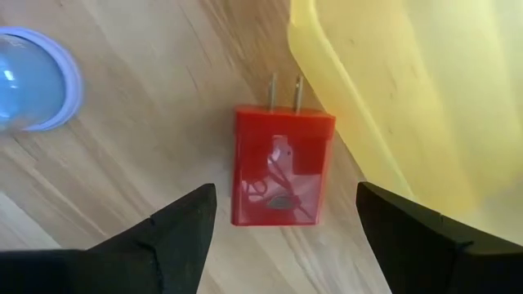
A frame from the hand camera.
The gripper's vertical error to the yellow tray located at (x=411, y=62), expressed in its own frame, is 4.8 cm up.
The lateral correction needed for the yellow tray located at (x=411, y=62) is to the right.
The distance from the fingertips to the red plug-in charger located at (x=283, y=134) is 2.5 cm.
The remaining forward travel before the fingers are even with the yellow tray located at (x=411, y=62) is 6.0 cm.
